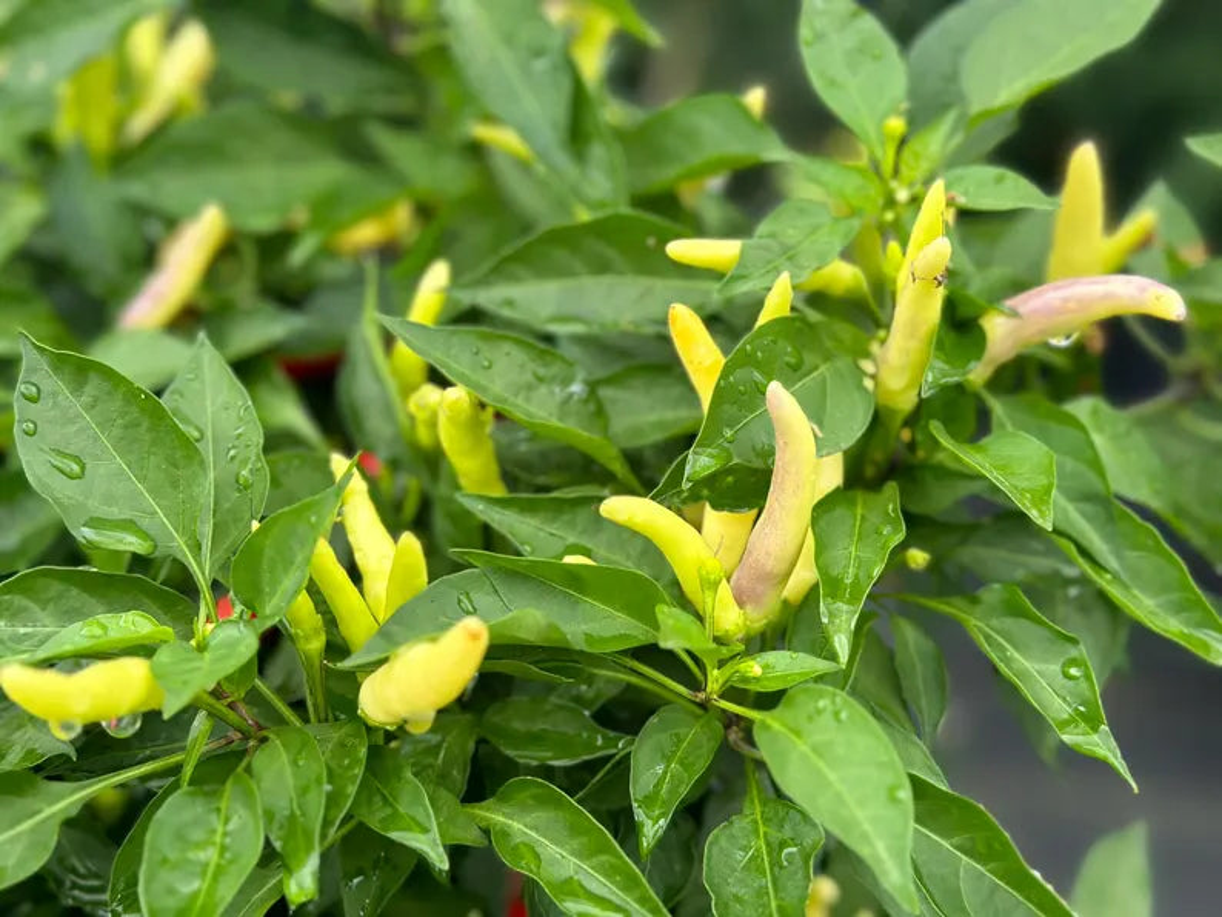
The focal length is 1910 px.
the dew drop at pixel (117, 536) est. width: 6 millimeters.
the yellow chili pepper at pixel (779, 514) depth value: 370 millimeters.
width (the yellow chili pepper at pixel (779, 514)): 10 millimeters.
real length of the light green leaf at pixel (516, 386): 63 millimeters.
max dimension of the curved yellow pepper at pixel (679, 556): 34 millimeters.
